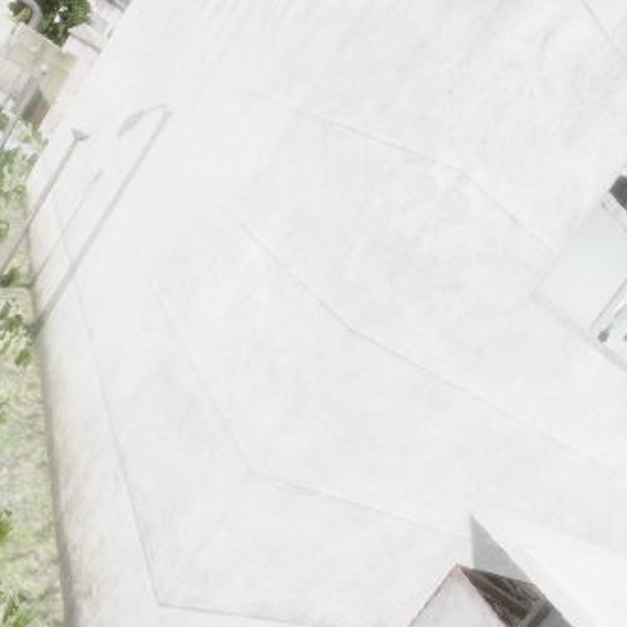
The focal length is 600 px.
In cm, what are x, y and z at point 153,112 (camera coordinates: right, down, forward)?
(-290, -364, 1059)

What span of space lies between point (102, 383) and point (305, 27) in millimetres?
5004

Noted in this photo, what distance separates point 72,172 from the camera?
533 inches

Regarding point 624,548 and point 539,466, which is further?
point 624,548

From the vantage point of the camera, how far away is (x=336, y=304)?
184 inches

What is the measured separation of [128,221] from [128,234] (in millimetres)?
350

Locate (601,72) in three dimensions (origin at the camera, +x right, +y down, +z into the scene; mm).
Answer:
(2095, -1769, 4393)

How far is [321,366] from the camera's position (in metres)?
4.50

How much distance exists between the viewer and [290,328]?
4964 mm

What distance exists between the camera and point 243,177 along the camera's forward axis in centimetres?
676

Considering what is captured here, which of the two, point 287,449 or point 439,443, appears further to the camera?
point 439,443

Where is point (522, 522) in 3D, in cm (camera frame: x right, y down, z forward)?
(214, 214, 640)

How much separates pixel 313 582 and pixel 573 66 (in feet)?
15.6

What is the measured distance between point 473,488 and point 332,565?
1561 millimetres

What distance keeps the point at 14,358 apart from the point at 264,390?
6.12 meters

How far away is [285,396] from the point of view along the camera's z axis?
4675mm

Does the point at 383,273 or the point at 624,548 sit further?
the point at 624,548

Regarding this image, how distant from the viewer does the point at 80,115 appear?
15.7m

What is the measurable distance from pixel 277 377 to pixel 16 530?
12.1 feet

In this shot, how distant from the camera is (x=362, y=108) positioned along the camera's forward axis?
5.49 metres

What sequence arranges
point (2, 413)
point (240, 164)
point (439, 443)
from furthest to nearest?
point (2, 413) → point (240, 164) → point (439, 443)

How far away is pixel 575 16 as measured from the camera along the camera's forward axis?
4073 mm

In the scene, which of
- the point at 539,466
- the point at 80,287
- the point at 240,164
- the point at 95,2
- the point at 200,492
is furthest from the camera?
the point at 95,2
